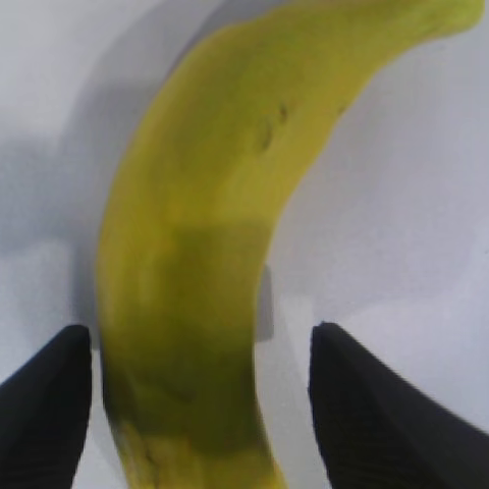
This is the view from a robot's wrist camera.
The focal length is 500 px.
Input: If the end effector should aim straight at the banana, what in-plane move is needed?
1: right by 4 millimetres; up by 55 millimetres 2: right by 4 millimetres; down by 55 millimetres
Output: 1
